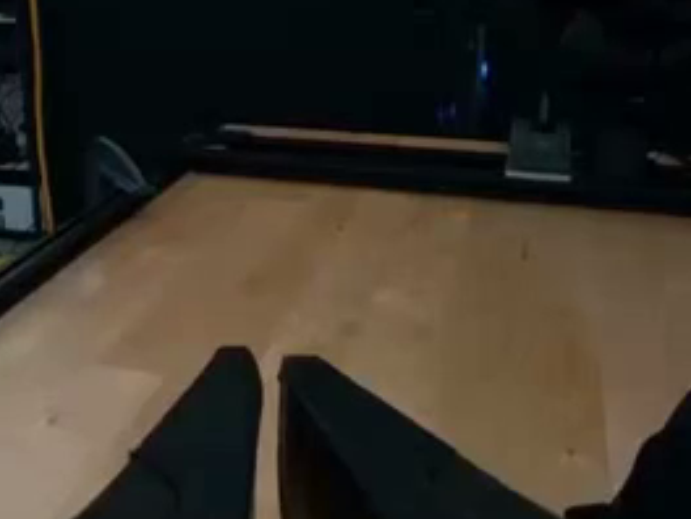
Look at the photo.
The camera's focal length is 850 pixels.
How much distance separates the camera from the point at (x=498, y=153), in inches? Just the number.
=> 33.0
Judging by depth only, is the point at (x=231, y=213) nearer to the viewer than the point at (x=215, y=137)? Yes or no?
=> Yes
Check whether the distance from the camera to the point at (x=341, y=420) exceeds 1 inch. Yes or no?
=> Yes
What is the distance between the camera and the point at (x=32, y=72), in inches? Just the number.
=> 60.8
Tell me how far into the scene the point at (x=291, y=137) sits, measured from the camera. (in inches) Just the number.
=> 35.1
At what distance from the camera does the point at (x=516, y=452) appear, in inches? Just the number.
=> 16.8
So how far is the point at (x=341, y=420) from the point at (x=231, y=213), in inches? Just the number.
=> 25.4
